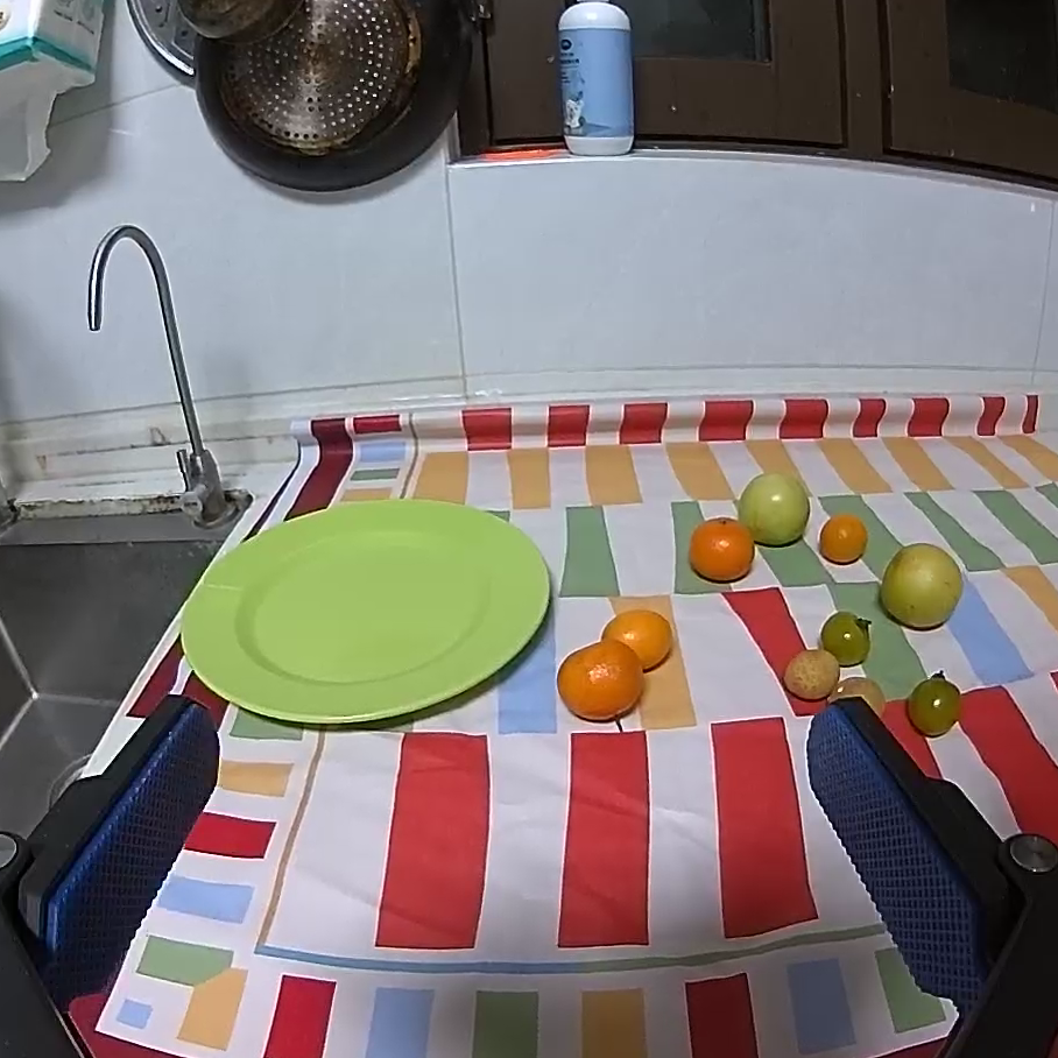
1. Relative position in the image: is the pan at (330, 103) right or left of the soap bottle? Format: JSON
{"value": "left"}
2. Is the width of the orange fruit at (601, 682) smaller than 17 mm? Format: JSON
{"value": false}
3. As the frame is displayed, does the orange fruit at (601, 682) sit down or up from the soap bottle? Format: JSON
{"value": "down"}
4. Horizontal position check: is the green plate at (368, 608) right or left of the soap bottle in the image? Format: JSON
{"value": "left"}
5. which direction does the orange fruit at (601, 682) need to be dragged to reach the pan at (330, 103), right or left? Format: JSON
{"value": "left"}
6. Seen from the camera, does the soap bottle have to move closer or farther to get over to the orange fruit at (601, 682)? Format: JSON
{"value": "closer"}
